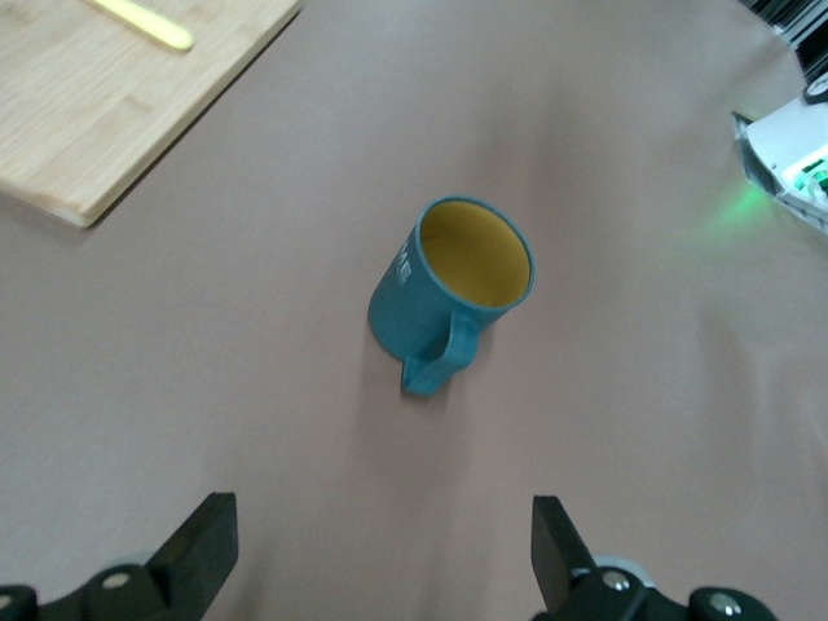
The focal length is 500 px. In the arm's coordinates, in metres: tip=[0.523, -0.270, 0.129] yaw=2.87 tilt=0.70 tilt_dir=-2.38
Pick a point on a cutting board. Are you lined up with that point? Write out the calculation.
Cutting board: pixel (117, 117)
Going straight down, the gripper lands at: (303, 539)
Gap right in the image ~ -0.153 m
Gap up in the image ~ 0.258 m
Image right, in the arm's axes = (cos(yaw), sin(yaw)) = (cos(2.87), sin(2.87)) = (-0.963, 0.268)
Image up, in the arm's axes = (-sin(yaw), cos(yaw)) = (-0.268, -0.963)
Move = gap right * image right + gap up * image up = -0.153 * (-0.963, 0.268) + 0.258 * (-0.268, -0.963) = (0.078, -0.289) m
Target = tip + move = (0.523, -0.270) + (0.078, -0.289) = (0.601, -0.559) m
Length of the move = sqrt(0.078**2 + (-0.289)**2) = 0.299 m
Lined up (within 0.02 m)? 0.299 >= 0.02, so no
